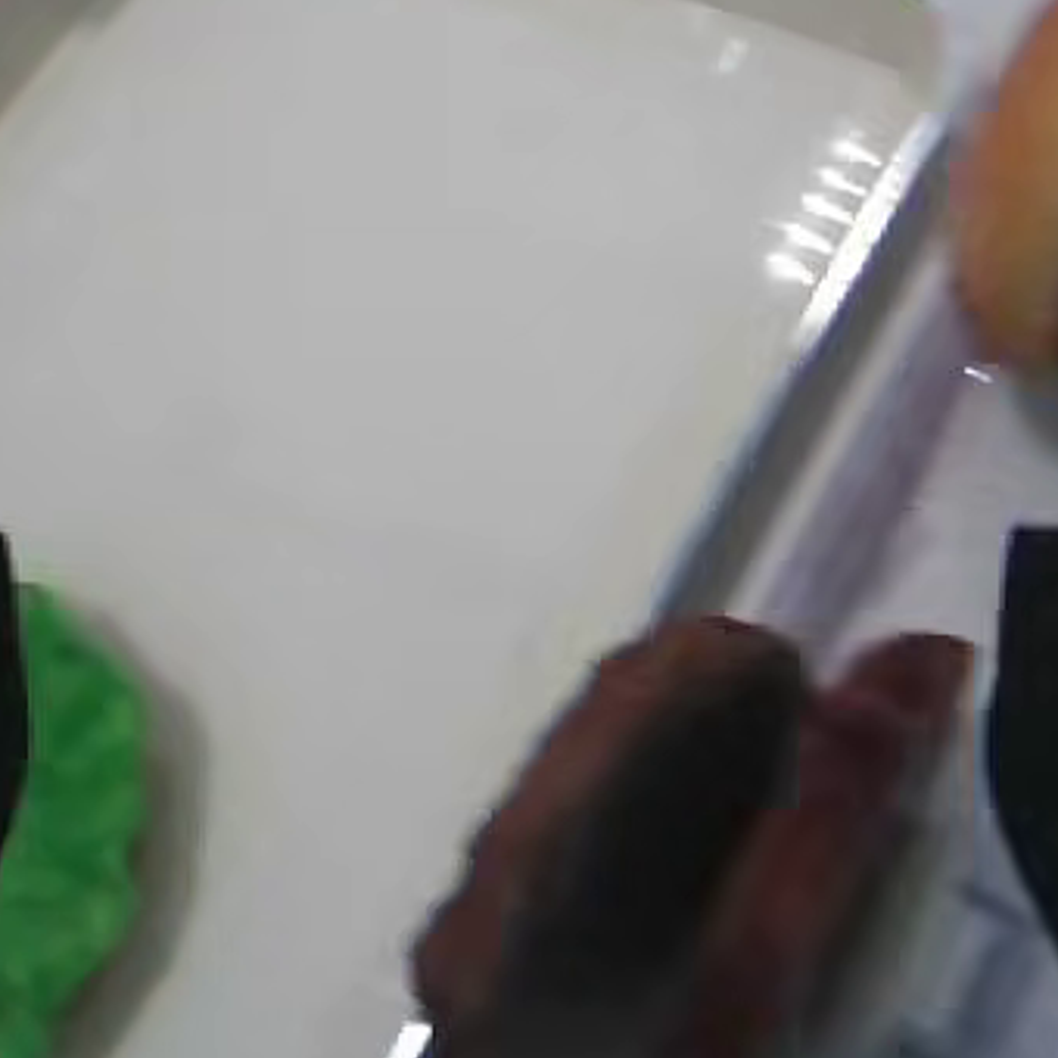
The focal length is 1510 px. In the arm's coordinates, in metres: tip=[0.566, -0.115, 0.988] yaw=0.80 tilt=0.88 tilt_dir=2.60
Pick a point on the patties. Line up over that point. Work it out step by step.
Patties: pixel (704, 875)
Where the gripper would land: (713, 834)
Error right in the image ~ -0.002 m
Error up in the image ~ -0.005 m
Image right, in the arm's axes = (cos(yaw), sin(yaw)) = (cos(0.80), sin(0.80)) = (0.697, 0.717)
Image up, in the arm's axes = (-sin(yaw), cos(yaw)) = (-0.717, 0.697)
Move = error right * image right + error up * image up = -0.002 * (0.697, 0.717) + (-0.005) * (-0.717, 0.697) = (0.002, -0.005) m
New position = tip + move = (0.566, -0.115) + (0.002, -0.005) = (0.568, -0.120) m
Distance to move = sqrt(0.002**2 + (-0.005)**2) = 0.005 m
Lined up to begin with (within 0.02 m)? 0.005 < 0.02, so yes
